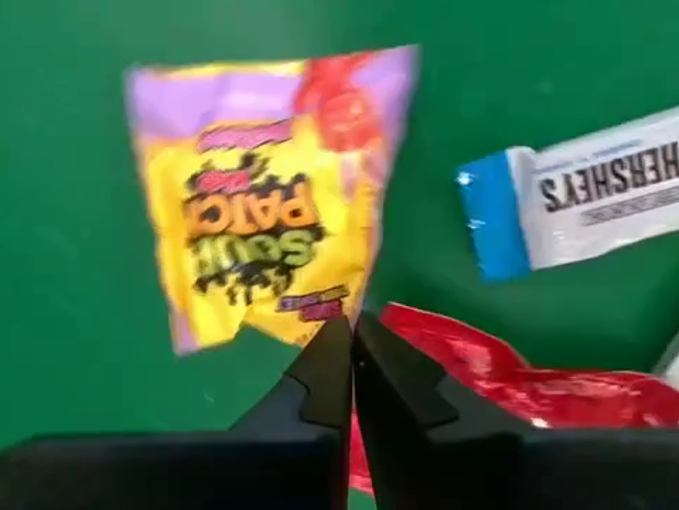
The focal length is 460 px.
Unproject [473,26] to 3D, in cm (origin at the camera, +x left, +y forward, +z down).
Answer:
(-3.4, 11.9, -5.8)

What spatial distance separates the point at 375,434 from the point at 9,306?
146 mm

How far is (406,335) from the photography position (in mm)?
136

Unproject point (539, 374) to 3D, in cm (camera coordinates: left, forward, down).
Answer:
(-5.6, 13.2, 3.4)

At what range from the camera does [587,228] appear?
122mm

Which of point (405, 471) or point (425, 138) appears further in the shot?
point (425, 138)

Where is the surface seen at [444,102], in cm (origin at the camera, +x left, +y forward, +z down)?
(-2.8, 12.4, -4.0)

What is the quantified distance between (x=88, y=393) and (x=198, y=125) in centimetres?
11.2

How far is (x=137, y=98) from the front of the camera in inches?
4.72

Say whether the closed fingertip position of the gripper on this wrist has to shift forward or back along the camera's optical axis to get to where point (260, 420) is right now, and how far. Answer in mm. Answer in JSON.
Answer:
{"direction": "back", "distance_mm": 51}

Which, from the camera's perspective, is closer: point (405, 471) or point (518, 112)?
point (405, 471)

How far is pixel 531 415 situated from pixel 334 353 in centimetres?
8.1

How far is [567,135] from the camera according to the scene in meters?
0.12

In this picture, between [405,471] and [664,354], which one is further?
[664,354]

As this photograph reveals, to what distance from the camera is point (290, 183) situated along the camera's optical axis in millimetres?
114

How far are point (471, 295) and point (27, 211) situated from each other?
0.14 m

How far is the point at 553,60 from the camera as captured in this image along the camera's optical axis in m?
0.12

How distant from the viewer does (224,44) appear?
12.6cm

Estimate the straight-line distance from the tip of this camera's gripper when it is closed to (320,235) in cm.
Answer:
2.6

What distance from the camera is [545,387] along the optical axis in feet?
0.43

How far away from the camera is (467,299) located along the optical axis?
13.8 cm

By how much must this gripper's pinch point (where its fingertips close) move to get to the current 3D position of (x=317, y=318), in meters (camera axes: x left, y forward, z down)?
(0.010, 0.010, -0.003)

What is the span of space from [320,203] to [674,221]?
0.290 ft

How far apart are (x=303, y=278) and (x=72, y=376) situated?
106 millimetres

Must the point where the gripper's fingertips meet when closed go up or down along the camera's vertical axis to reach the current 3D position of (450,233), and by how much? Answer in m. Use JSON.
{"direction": "up", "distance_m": 0.025}
